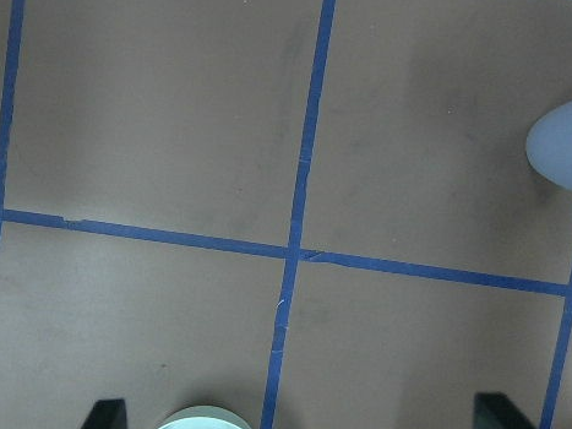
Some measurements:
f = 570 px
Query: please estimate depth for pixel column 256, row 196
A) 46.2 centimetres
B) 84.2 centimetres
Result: A
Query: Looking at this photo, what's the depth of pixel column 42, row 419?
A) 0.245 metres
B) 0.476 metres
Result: B
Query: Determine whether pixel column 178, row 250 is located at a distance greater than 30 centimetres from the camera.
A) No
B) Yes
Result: B
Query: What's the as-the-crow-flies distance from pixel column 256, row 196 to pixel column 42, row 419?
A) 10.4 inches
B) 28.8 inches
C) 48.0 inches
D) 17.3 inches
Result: A
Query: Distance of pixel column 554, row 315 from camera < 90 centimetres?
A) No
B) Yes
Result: B
